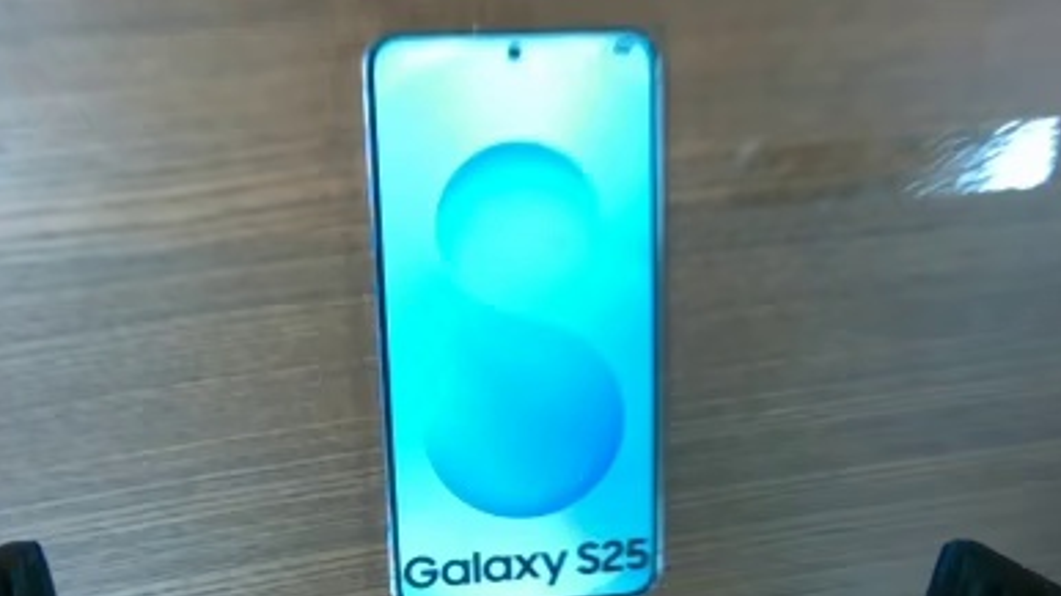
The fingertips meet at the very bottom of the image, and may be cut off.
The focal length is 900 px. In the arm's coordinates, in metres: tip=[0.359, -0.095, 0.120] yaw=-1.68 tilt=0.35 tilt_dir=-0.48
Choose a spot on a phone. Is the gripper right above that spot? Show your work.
Phone: pixel (515, 190)
Going straight down, the gripper lands at: (425, 351)
Gap right in the picture ≈ 0.021 m
Gap up in the picture ≈ 0.039 m
Picture right, in the arm's axes = (cos(yaw), sin(yaw)) = (cos(-1.68), sin(-1.68)) = (-0.109, -0.994)
Picture up, in the arm's axes = (-sin(yaw), cos(yaw)) = (0.994, -0.109)
Move = gap right * picture right + gap up * picture up = 0.021 * (-0.109, -0.994) + 0.039 * (0.994, -0.109) = (0.036, -0.025) m
Target = tip + move = (0.359, -0.095) + (0.036, -0.025) = (0.395, -0.120) m
Distance to move = sqrt(0.036^2 + (-0.025)^2) = 0.044 m
Lined up (within 0.02 m)? 0.044 >= 0.02, so no
